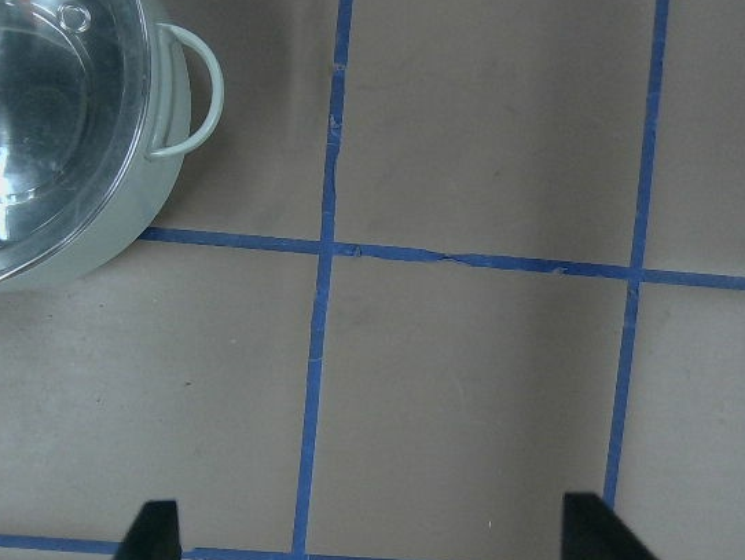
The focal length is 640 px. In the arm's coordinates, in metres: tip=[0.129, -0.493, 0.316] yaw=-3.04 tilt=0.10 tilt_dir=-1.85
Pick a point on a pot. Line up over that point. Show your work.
Pot: at (151, 183)
Going straight down, the gripper lands at: (321, 357)
Error right in the image ≈ -0.104 m
Error up in the image ≈ 0.118 m
Image right, in the arm's axes = (cos(yaw), sin(yaw)) = (cos(-3.04), sin(-3.04)) = (-0.995, -0.101)
Image up, in the arm's axes = (-sin(yaw), cos(yaw)) = (0.101, -0.995)
Move = error right * image right + error up * image up = -0.104 * (-0.995, -0.101) + 0.118 * (0.101, -0.995) = (0.115, -0.107) m
New position = tip + move = (0.129, -0.493) + (0.115, -0.107) = (0.244, -0.600) m
Length of the move = sqrt(0.115^2 + (-0.107)^2) = 0.157 m
Already lined up (within 0.02 m)? 0.157 >= 0.02, so no
